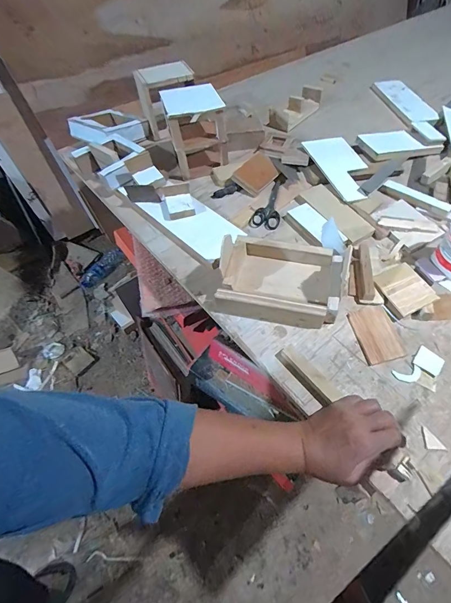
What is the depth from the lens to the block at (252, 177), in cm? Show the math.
Edges: (240, 187), (270, 159)
True size across the view ~ 9.2 cm
Apparent size = sqrt((270 - 240)**2 + (187 - 159)**2) = 41 px
Focal length ~ 320 px
Distance = focal length * true size / apparent size = 320 * 9.2 / 41 = 71.8 cm
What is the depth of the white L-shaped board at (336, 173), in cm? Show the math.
Edges: (320, 139), (365, 198)
True size across the view ~ 16.8 cm
Apparent size = sqrt((365 - 320)**2 + (198 - 139)**2) = 74 px
Distance = focal length * true size / apparent size = 320 * 16.8 / 74 = 72.6 cm
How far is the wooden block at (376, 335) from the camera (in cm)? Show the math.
Edges: (363, 306), (388, 362)
True size across the view ~ 9.7 cm
Apparent size = sqrt((388 - 363)**2 + (362 - 306)**2) = 61 px
Distance = focal length * true size / apparent size = 320 * 9.7 / 61 = 50.9 cm
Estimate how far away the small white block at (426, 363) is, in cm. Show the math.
Edges: (415, 353), (441, 370)
True size across the view ~ 4.6 cm
Apparent size = sqrt((441 - 415)**2 + (370 - 353)**2) = 31 px
Distance = focal length * true size / apparent size = 320 * 4.6 / 31 = 47.5 cm
